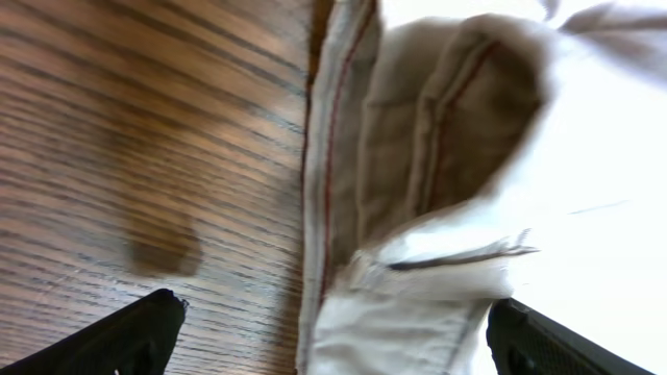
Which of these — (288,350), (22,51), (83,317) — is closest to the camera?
(22,51)

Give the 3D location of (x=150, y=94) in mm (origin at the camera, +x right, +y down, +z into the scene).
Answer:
(-49, -25, 90)

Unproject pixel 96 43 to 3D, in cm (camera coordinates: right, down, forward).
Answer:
(-5.9, -3.6, 8.3)

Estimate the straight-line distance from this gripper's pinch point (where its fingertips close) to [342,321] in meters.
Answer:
0.025

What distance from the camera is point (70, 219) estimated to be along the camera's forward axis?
0.095m

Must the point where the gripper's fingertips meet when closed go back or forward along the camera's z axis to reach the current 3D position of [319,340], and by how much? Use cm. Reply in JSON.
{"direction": "forward", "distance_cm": 2.4}

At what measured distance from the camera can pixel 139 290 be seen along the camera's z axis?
106 millimetres

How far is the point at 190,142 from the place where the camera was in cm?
9.6

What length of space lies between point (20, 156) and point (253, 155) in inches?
2.34

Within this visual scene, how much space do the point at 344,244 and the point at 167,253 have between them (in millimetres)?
56

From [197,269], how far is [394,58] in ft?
0.289

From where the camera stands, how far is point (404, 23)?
0.091 m

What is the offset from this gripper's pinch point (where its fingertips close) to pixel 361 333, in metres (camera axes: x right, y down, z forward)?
(0.010, 0.017, 0.023)

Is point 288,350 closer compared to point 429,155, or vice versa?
point 429,155

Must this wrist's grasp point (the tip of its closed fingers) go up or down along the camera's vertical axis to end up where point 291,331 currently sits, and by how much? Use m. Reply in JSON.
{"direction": "down", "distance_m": 0.019}

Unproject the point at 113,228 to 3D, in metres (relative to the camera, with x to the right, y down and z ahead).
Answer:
(-0.065, 0.012, 0.098)

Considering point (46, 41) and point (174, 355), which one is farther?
point (174, 355)

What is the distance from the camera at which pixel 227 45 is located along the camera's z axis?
0.090 meters

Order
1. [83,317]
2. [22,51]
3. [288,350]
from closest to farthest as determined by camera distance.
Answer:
[22,51] < [83,317] < [288,350]

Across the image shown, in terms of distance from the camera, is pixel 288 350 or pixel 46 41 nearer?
pixel 46 41

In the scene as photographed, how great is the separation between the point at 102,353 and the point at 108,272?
0.044 metres

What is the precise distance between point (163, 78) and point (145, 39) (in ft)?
0.033

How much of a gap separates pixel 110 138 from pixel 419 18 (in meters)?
0.089

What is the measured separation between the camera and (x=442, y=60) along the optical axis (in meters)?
0.094

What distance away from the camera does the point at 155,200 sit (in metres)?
0.099

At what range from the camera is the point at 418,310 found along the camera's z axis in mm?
115

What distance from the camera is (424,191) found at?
0.341 feet
